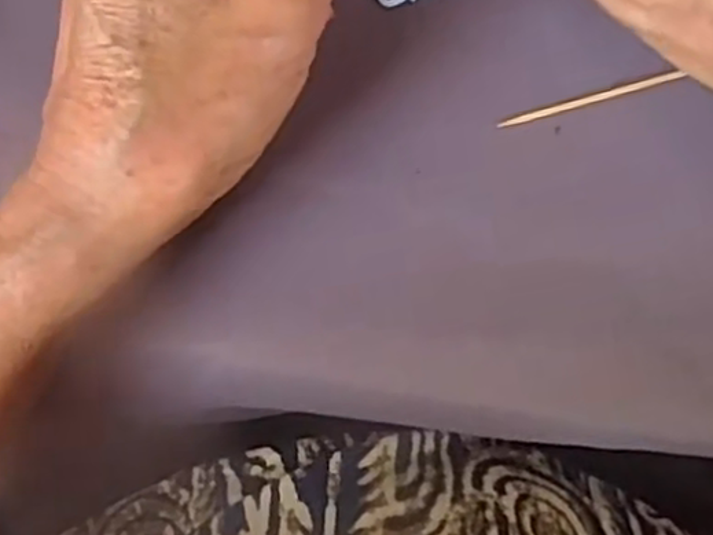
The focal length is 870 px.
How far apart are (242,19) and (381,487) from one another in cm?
16.1

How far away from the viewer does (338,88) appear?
263 millimetres

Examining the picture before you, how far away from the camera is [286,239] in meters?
0.258

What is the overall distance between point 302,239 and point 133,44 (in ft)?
0.308

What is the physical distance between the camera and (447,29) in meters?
0.268

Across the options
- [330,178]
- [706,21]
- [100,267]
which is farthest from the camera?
[330,178]

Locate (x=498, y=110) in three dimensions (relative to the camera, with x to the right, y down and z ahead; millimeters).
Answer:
(40, -46, 268)

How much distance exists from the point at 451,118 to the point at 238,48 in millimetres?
97

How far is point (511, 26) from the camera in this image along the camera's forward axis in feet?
0.883

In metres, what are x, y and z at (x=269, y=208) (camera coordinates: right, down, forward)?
(-0.026, -0.018, 0.258)

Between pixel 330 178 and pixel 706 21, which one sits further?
pixel 330 178

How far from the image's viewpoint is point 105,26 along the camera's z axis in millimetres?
180

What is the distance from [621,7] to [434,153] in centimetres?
6.1

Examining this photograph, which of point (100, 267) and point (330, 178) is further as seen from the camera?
point (330, 178)

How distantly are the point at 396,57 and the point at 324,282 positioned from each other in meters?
0.071

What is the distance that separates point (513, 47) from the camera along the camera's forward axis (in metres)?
0.269

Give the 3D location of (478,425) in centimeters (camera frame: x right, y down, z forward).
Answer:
(3.4, 4.7, 27.5)

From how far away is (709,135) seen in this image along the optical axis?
0.271 meters

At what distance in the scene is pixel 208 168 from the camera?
7.53 inches

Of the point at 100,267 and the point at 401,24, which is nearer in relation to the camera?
the point at 100,267

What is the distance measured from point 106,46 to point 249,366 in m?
0.115

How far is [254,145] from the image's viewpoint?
19.9cm

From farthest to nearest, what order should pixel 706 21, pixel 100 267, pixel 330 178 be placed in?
1. pixel 330 178
2. pixel 706 21
3. pixel 100 267
